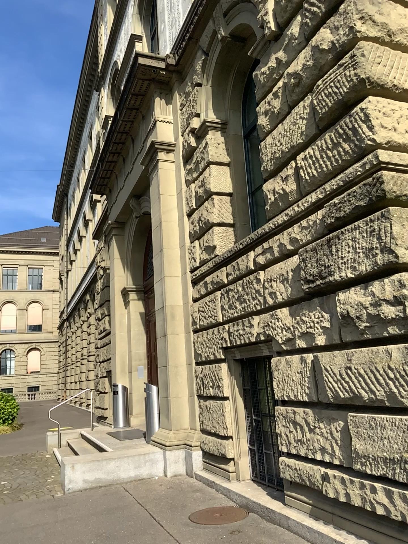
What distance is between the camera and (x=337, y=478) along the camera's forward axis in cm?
385

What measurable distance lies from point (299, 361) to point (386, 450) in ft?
4.28

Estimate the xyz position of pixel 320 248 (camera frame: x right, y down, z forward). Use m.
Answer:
(1.08, -0.16, 4.16)

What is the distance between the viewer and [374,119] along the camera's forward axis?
12.4 ft

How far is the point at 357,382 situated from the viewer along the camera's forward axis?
3633 mm

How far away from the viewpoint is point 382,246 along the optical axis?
3.48 meters

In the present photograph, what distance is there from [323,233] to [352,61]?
4.99 feet

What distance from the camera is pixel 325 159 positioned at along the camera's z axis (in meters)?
4.28

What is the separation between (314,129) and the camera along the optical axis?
447 cm

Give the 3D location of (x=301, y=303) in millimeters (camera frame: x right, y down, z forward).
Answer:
(980, 375, 4512)

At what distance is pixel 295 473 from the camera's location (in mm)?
4438

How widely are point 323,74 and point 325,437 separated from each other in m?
3.33

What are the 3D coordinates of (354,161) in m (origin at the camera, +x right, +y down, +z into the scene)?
(1.32, -0.91, 3.94)

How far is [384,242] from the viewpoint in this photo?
3.46 m

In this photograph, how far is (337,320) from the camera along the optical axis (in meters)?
3.96
